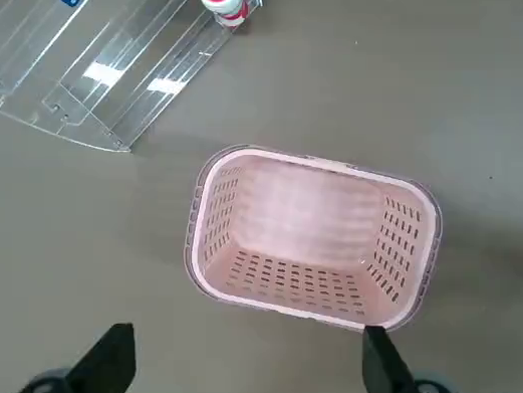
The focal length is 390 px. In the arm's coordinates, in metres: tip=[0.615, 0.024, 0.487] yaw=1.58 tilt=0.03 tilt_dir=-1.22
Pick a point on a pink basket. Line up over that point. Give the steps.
Pink basket: pixel (309, 304)
Spot straight below the gripper: (278, 195)
Offset right in the picture ≈ 0.044 m
Offset up in the picture ≈ -0.130 m
Picture right, in the arm's axes = (cos(yaw), sin(yaw)) = (cos(1.58), sin(1.58)) = (-0.009, 1.000)
Picture up, in the arm's axes = (-sin(yaw), cos(yaw)) = (-1.000, -0.009)
Move = offset right × picture right + offset up × picture up = 0.044 × (-0.009, 1.000) + (-0.130) × (-1.000, -0.009) = (0.130, 0.045) m
Target = tip + move = (0.615, 0.024) + (0.130, 0.045) = (0.745, 0.069) m
Length of the move = √(0.130² + 0.045²) = 0.138 m
Lined up to begin with (within 0.02 m)? 0.138 ≥ 0.02, so no
